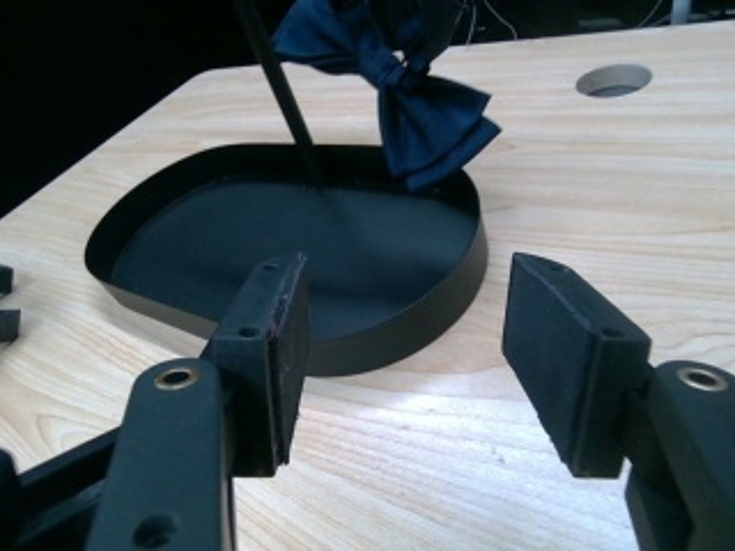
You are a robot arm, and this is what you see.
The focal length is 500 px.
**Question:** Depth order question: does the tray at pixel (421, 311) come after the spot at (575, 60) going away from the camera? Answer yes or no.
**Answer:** no

